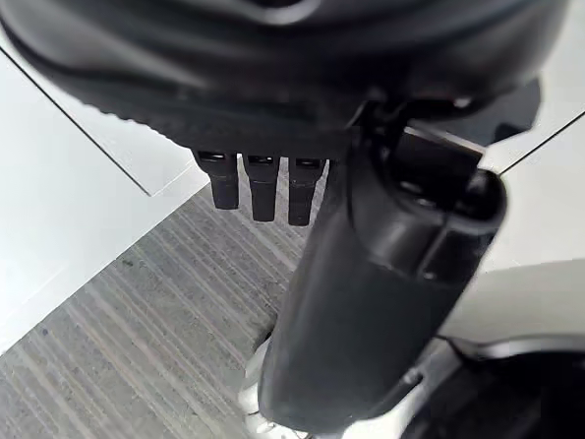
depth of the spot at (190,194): 29 in.
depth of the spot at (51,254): 21 in.
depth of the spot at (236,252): 27 in.
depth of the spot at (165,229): 27 in.
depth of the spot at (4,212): 16 in.
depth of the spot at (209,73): 2 in.
